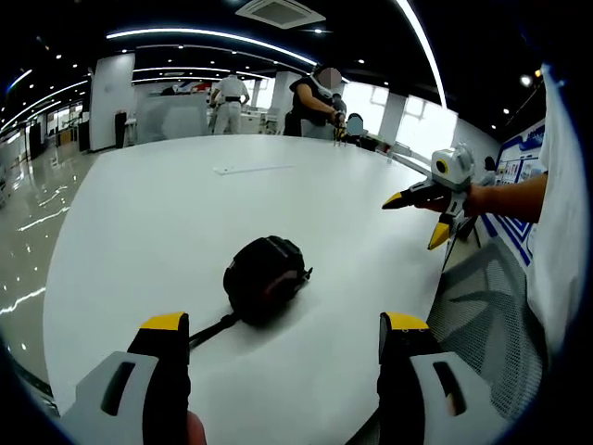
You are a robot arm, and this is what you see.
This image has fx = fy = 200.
The real-world distance between the tape measure near (264, 276) and the spot at pixel (454, 168) is approximately 13 inches.
The distance of the spot at pixel (382, 233) from the spot at pixel (155, 175) is about 25 inches.
The distance from the camera to the tape measure near (264, 276) is 6 inches.
Between the spot at pixel (454, 168) and the spot at pixel (382, 233), the one more in the foreground is the spot at pixel (454, 168).
